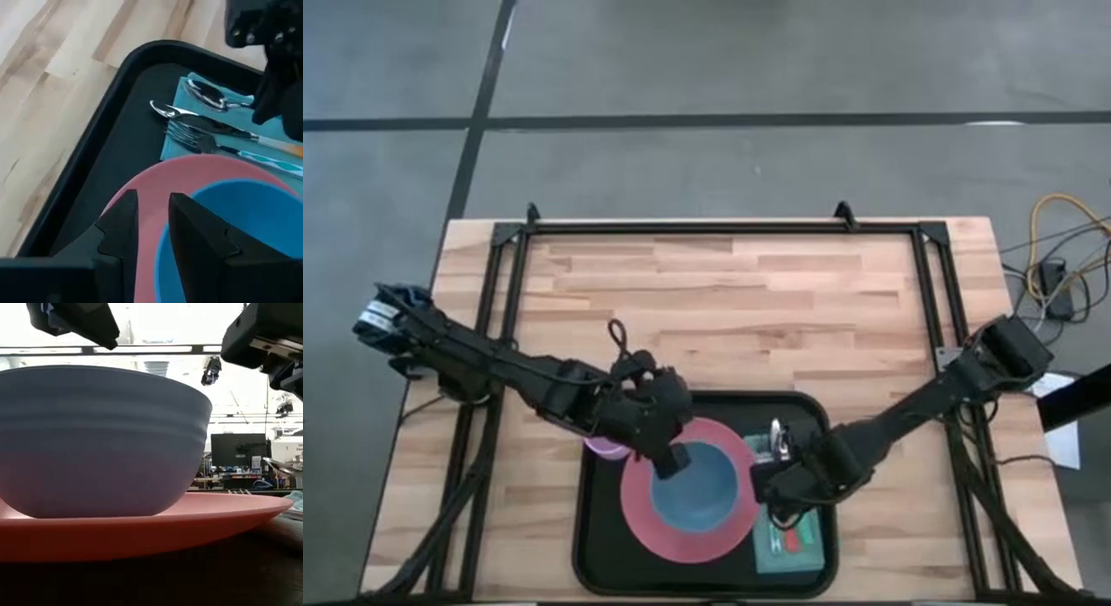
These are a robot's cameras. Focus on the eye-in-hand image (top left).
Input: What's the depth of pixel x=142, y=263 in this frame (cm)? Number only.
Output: 26.9
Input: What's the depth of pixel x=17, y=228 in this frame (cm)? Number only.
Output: 27.0
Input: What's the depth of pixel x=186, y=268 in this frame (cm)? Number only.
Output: 8.2
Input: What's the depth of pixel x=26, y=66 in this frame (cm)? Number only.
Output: 34.0
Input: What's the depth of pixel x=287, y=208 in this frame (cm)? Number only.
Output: 24.0
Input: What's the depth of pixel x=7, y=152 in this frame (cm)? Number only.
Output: 29.7
